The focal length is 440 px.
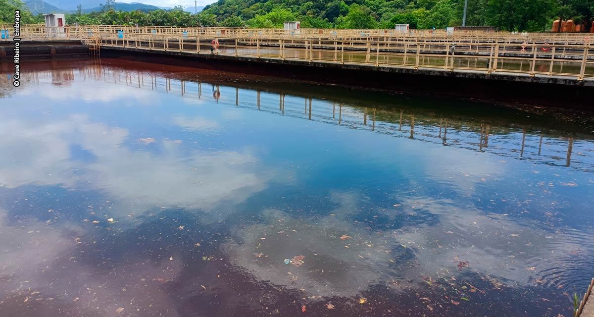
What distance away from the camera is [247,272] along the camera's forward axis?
580cm

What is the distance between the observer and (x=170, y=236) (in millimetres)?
6688

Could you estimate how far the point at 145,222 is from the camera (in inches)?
281

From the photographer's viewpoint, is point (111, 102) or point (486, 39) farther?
point (486, 39)

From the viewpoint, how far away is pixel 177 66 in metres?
32.1

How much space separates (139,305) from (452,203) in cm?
546

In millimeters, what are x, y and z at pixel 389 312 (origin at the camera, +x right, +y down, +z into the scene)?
(1047, 1743, 5039)

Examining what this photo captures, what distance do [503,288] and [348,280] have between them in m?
1.90

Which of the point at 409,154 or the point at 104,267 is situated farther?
the point at 409,154

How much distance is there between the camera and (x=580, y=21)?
222 ft

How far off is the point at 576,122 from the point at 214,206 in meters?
12.6

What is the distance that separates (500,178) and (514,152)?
2.17m

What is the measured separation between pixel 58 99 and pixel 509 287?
18.0 metres

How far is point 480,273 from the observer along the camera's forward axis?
579 centimetres

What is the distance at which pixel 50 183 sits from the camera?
28.8 feet

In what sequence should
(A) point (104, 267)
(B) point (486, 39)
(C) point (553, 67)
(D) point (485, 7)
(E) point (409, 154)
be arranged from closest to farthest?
1. (A) point (104, 267)
2. (E) point (409, 154)
3. (C) point (553, 67)
4. (B) point (486, 39)
5. (D) point (485, 7)

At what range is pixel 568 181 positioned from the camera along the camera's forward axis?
9.13 meters

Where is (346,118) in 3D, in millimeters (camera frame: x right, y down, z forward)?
(1675, -1358, 14961)

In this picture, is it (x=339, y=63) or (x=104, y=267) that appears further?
(x=339, y=63)

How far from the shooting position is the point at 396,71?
20531mm

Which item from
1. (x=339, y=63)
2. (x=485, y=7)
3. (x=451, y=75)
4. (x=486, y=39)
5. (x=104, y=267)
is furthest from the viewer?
(x=485, y=7)

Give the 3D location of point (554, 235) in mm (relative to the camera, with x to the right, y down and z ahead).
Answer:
(3949, 1182, 6824)

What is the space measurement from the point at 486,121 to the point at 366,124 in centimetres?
409
